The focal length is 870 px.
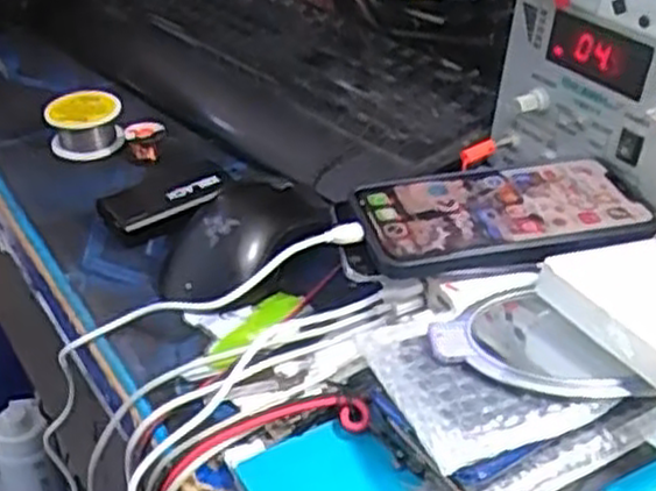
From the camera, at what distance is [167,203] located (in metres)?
0.560

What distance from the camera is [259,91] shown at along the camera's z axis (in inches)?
27.92

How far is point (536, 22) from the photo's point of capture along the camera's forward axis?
55.7 cm

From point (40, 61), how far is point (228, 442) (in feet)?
1.740

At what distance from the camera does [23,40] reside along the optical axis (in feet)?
2.704

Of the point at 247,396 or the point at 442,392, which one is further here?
the point at 247,396

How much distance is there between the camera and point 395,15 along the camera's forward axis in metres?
0.738

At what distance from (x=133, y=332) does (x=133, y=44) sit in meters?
0.426

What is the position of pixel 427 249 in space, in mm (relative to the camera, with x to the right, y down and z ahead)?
(52, 2, 461)

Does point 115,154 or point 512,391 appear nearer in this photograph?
point 512,391

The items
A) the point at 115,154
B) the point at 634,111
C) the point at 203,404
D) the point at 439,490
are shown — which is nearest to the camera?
the point at 439,490

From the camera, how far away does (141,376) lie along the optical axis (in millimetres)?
464

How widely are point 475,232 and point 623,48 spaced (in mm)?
144

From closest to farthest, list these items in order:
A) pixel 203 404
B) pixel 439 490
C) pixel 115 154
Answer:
1. pixel 439 490
2. pixel 203 404
3. pixel 115 154

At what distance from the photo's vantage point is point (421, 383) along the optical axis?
407 mm

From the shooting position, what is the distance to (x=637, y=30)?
48.9 centimetres

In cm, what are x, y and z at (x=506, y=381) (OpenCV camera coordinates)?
(8.2, 6.3, 40.5)

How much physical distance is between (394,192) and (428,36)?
26.1 centimetres

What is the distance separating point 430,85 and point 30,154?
316 millimetres

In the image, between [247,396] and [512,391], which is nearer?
[512,391]

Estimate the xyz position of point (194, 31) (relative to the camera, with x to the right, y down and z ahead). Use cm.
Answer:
(-11.7, -18.6, 75.6)

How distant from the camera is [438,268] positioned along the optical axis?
0.462 metres

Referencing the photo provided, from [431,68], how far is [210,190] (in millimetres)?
234
